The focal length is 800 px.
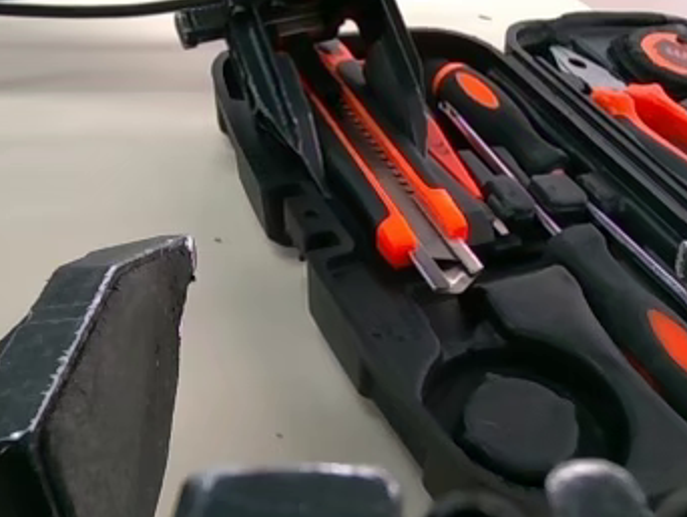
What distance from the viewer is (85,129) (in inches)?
12.91

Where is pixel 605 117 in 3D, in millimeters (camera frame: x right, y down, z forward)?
(112, -60, 331)

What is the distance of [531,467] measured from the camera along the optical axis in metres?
0.202

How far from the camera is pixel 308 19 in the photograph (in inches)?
11.73

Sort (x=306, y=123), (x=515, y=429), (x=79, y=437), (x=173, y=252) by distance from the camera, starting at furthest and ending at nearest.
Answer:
(x=306, y=123)
(x=515, y=429)
(x=173, y=252)
(x=79, y=437)

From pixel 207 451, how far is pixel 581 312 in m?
0.119

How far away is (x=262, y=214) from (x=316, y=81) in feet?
0.188

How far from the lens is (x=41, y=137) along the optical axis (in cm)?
32.0

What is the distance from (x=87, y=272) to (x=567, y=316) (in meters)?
0.189

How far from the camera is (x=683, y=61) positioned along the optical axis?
0.396 m

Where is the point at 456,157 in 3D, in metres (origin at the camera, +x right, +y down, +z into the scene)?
(0.044, -0.039, 0.306)

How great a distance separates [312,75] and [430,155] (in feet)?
0.180

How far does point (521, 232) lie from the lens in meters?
0.280

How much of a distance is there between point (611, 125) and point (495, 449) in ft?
0.585

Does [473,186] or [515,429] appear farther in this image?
[473,186]

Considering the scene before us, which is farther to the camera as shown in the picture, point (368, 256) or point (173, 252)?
point (368, 256)

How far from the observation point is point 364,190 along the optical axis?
0.261 meters

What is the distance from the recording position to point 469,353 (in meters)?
0.235

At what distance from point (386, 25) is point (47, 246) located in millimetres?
144

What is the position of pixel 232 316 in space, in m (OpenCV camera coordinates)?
(-0.035, 0.018, 0.257)

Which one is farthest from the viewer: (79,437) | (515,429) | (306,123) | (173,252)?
(306,123)

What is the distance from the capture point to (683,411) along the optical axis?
0.220 metres

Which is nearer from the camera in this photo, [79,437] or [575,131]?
[79,437]
